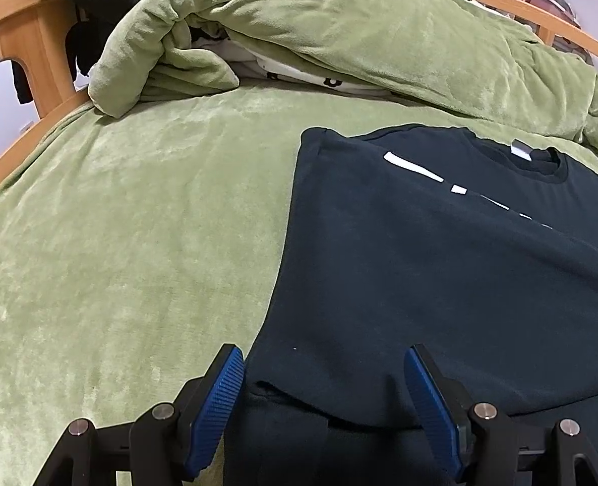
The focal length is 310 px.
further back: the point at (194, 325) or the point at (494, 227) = The point at (494, 227)
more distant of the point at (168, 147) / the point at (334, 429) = The point at (168, 147)
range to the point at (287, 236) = 211 mm
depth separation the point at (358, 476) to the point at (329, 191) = 126 mm
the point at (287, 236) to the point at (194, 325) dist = 86 mm
